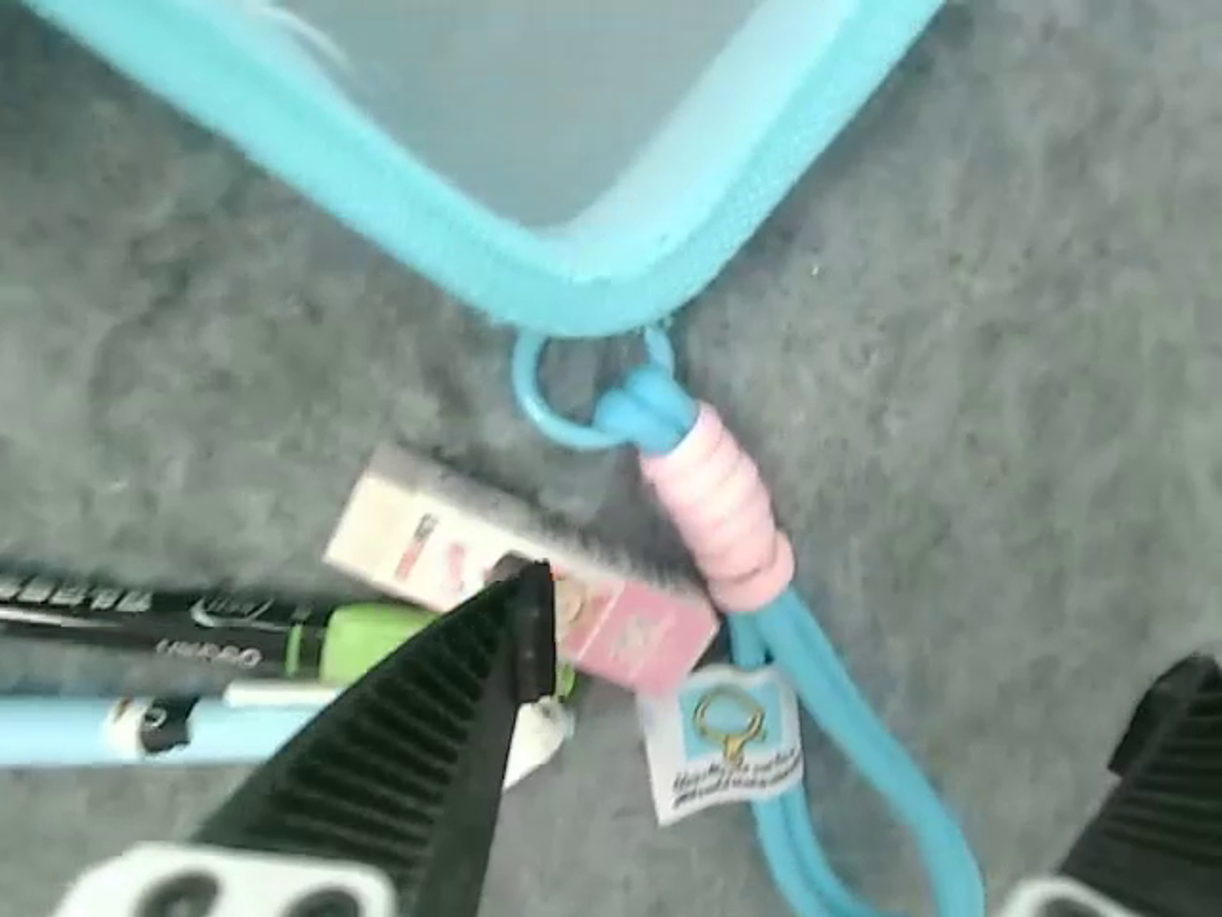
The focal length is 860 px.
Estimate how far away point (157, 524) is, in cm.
14.2
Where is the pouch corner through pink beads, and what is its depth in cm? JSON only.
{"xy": [716, 497], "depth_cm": 14.1}
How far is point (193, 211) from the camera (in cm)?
12.5
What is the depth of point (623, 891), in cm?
18.3
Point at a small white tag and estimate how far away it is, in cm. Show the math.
Position in the image: (724, 734)
Opposite edges: (647, 753), (798, 723)
Size in pixels = sqrt((798 - 647)^2 + (753 - 723)^2) = 154 px
Actual size: about 3.0 cm
Depth = focal length * actual size / size in pixels = 860 * 3.0 / 154 = 16.8 cm
